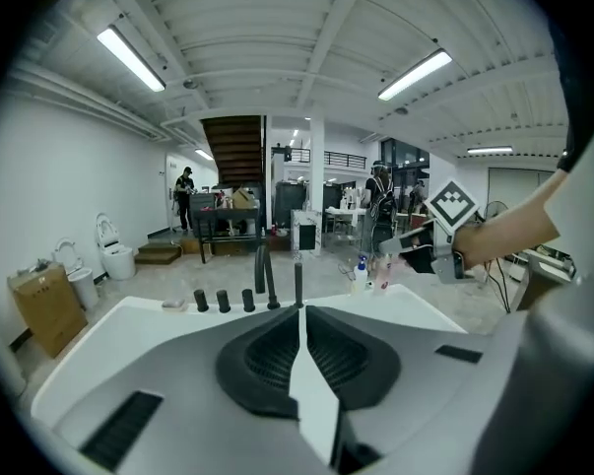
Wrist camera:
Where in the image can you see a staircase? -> (235, 150)
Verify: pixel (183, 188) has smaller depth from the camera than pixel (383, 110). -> No.
